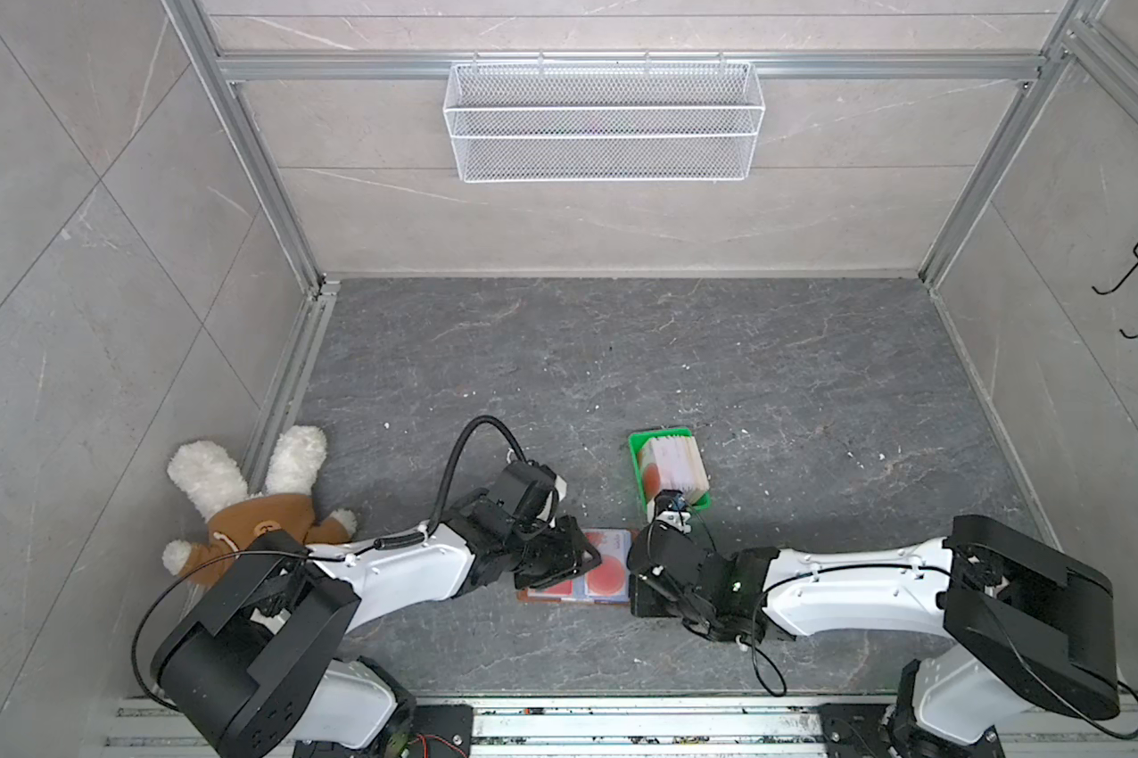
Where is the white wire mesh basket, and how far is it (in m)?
(498, 134), 0.956 m
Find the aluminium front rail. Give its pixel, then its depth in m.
(514, 741), 0.763 m
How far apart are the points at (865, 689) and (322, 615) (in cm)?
66.8
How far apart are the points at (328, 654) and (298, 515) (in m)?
0.475
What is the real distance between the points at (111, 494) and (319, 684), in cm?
47.9
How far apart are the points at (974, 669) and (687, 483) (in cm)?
41.6
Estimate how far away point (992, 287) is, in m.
1.124
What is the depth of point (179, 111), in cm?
88.4
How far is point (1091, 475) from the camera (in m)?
0.906
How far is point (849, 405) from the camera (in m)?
1.053
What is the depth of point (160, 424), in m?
0.835
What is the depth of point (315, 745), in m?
0.741
